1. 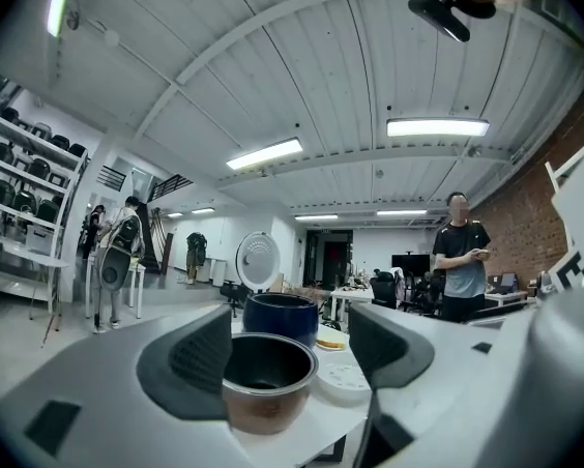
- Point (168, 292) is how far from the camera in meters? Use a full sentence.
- Point (168, 292) is at a depth of 2.5m.
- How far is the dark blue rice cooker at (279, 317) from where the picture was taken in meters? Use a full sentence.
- From where the picture was taken, the dark blue rice cooker at (279, 317) is about 0.4m away.
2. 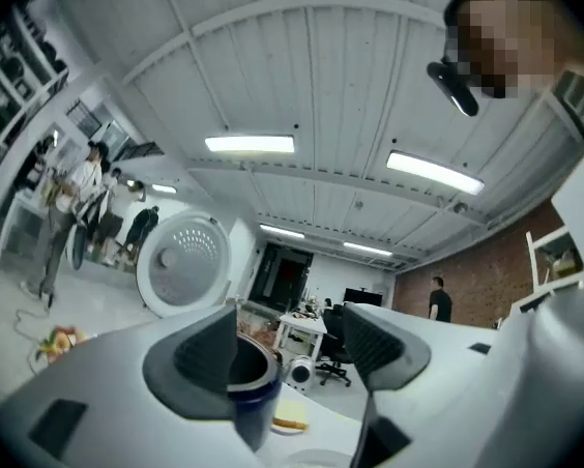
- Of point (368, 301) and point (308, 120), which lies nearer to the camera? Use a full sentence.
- Weighing point (368, 301) against point (308, 120) for camera distance, the nearer is point (308, 120).
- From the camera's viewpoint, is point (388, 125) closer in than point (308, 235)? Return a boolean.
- True
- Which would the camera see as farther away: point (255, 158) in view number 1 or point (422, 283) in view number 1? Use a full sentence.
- Depth comparison of point (255, 158) in view number 1 and point (422, 283) in view number 1: the farther is point (422, 283) in view number 1.
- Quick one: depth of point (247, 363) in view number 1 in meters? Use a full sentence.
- The picture puts point (247, 363) in view number 1 at a depth of 0.3m.
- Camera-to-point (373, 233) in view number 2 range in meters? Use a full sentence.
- Point (373, 233) in view number 2 sits 3.5m from the camera.
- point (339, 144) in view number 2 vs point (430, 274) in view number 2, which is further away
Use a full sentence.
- Comparing point (430, 274) in view number 2 and point (339, 144) in view number 2, the more distant object is point (430, 274) in view number 2.
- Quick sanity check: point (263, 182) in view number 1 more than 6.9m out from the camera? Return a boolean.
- False
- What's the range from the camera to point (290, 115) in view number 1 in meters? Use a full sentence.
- Relative to the camera, point (290, 115) in view number 1 sits at a depth of 1.7m.
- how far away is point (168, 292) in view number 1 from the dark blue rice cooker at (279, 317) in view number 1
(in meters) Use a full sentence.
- The direct distance between the dark blue rice cooker at (279, 317) in view number 1 and point (168, 292) in view number 1 works out to 3.3m.
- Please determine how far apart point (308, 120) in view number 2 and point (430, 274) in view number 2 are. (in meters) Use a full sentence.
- The distance of point (308, 120) in view number 2 from point (430, 274) in view number 2 is about 4.3m.
